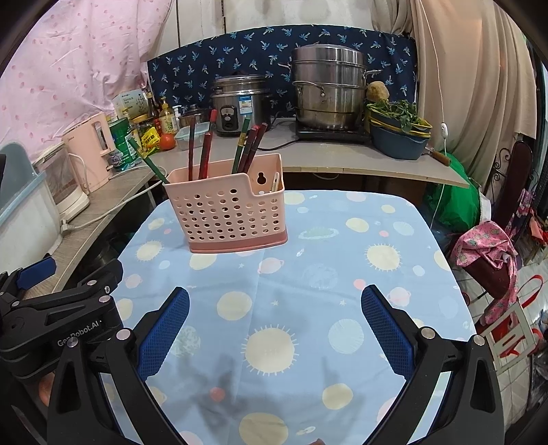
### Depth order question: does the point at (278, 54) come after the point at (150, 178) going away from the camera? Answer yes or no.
Yes

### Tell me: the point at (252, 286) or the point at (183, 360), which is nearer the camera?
The point at (183, 360)

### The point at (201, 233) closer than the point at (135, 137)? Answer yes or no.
Yes

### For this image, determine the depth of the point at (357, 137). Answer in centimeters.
67.4 centimeters

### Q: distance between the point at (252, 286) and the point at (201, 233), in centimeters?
12.7 centimeters

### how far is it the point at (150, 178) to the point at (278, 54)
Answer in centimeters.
82.0 centimeters

